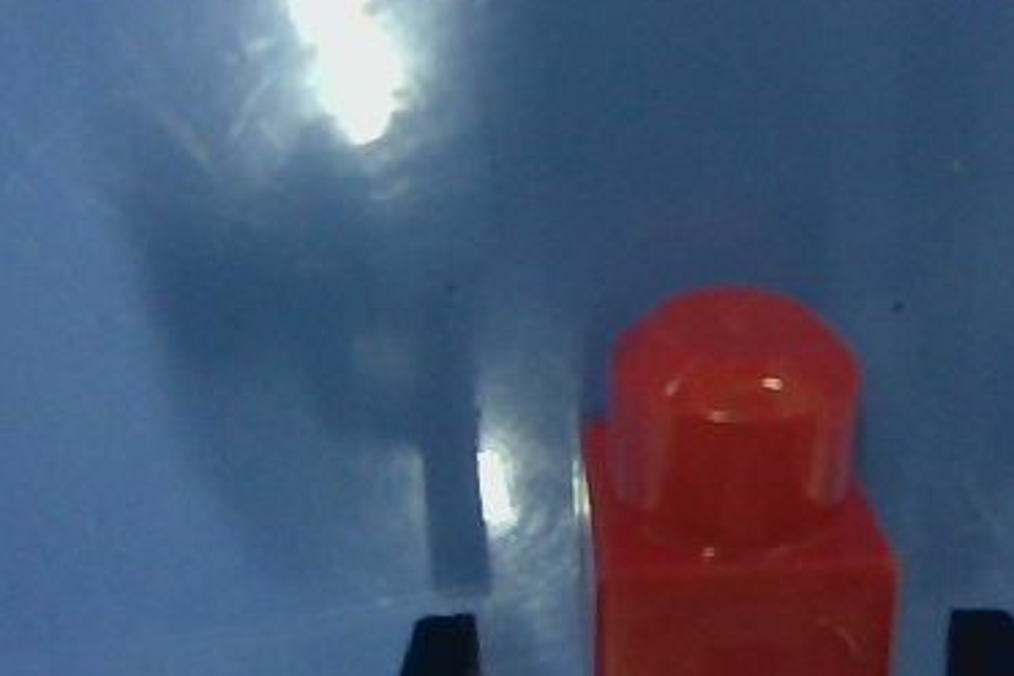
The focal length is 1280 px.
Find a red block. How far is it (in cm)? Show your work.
Pixel: (742, 554)
Opposite edges: (595, 575), (894, 562)
Span in the image = sqrt((894 - 595)^2 + (575 - 562)^2) = 299 px
Physical span ≈ 3.5 cm
Distance from the camera = focal length * physical span / span in the image = 1280 * 3.5 / 299 = 15.0 cm
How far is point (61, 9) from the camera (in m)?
0.15
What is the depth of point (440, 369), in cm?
17.5
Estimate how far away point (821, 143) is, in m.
0.17
